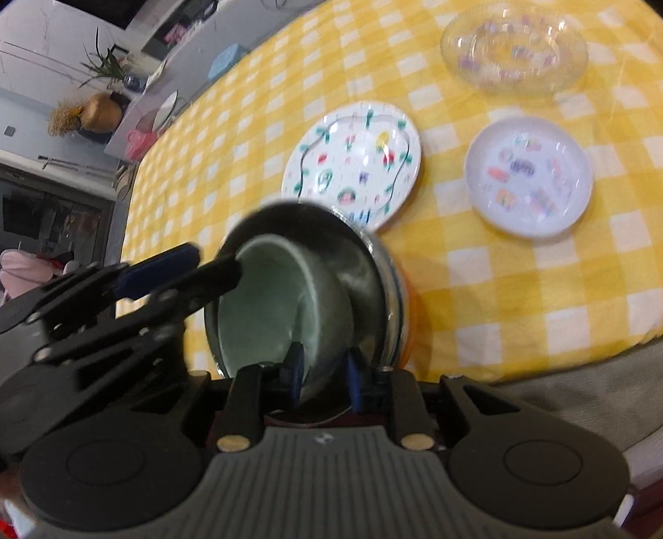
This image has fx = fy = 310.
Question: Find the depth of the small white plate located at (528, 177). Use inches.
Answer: Approx. 7.3 in.

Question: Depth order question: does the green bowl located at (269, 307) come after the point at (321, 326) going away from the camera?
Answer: Yes.

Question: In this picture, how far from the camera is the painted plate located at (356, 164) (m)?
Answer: Approx. 0.273 m.

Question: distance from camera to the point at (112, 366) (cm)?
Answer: Approx. 8.0 cm.

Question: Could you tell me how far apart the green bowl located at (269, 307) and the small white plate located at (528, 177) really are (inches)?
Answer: Approx. 7.8 in.

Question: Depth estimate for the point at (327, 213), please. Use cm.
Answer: Approx. 14.7 cm.

